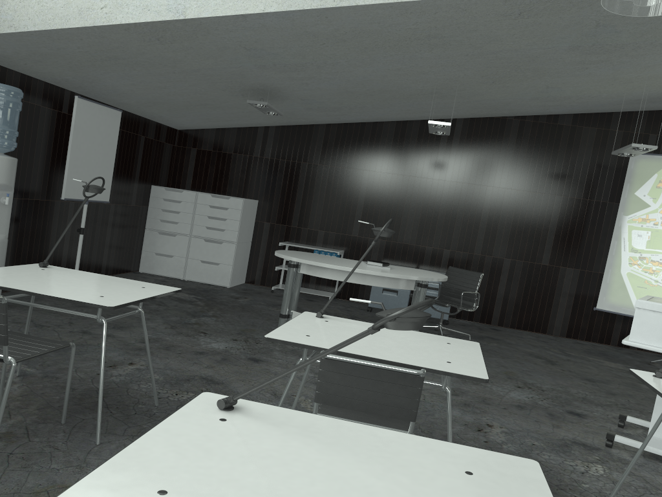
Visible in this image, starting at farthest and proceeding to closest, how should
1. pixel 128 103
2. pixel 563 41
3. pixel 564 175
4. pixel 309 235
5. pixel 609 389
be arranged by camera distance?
pixel 309 235 > pixel 564 175 > pixel 128 103 > pixel 609 389 > pixel 563 41

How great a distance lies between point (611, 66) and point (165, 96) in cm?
429

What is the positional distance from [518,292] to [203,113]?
178 inches

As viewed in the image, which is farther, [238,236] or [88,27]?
[238,236]

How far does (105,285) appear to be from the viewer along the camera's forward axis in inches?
115

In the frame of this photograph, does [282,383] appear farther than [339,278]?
No

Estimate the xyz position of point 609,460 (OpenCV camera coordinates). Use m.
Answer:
(1.61, 1.23, 3.32)

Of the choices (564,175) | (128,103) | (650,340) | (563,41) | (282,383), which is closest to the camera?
(650,340)

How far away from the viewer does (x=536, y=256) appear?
7257mm

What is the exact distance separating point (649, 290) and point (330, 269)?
3726 millimetres

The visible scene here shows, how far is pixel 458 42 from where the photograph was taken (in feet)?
14.2

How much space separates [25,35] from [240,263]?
4083 millimetres

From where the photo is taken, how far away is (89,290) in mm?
2732

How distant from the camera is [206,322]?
5.29 meters

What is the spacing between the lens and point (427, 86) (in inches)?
223

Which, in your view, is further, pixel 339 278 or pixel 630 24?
pixel 339 278

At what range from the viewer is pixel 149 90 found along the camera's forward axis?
18.9 ft

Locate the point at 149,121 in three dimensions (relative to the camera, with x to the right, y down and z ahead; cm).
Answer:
(-231, -160, 728)

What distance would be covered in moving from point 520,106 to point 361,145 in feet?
6.74

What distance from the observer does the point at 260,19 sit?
3.81 meters

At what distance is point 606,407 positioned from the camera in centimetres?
440

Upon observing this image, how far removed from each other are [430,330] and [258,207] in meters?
2.96

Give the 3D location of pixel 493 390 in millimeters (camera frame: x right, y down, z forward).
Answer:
(1253, 1093, 4416)
